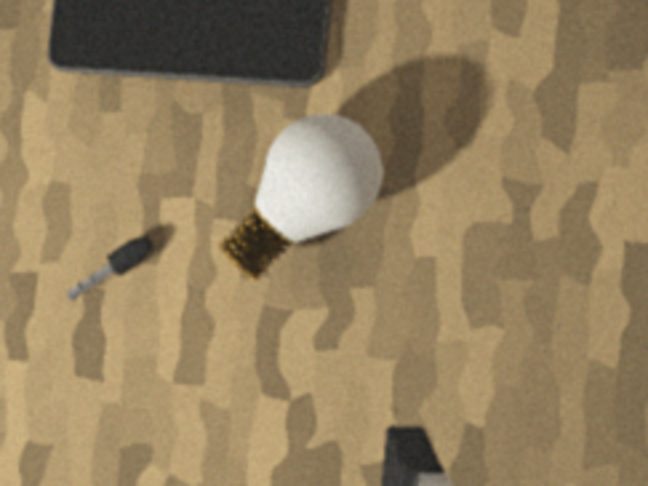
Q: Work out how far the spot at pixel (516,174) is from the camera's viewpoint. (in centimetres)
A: ~41 centimetres
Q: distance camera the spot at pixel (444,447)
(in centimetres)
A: ~42 centimetres
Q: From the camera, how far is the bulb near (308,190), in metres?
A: ~0.37 metres
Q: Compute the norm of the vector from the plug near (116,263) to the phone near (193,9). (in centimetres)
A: ~13 centimetres
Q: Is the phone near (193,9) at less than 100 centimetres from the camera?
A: Yes
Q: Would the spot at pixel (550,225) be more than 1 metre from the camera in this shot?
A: No
